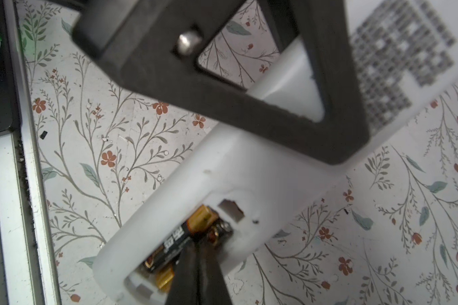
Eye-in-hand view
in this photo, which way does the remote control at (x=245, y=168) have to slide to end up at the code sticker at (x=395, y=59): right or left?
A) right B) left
A)
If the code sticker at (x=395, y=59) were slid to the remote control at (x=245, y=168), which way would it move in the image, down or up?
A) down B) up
A)
